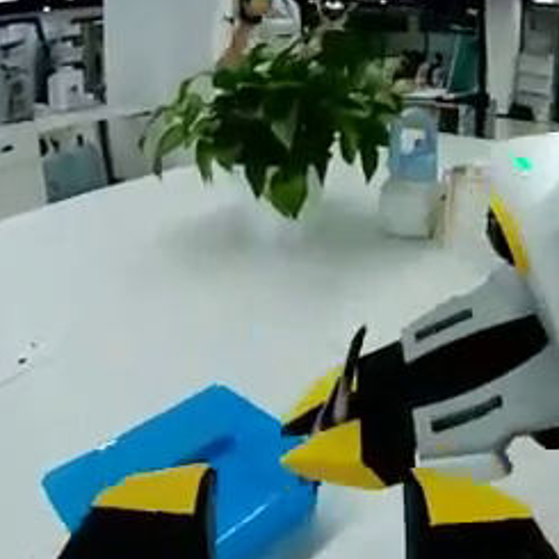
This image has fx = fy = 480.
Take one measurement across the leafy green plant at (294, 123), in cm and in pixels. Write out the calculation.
Physical size ~ 34.1 cm
Edges: (199, 168), (394, 77)
Apparent size = sqrt((394 - 199)**2 + (168 - 77)**2) = 215 px
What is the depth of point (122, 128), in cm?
335.7
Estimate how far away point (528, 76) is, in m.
5.640
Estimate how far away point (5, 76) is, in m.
2.524
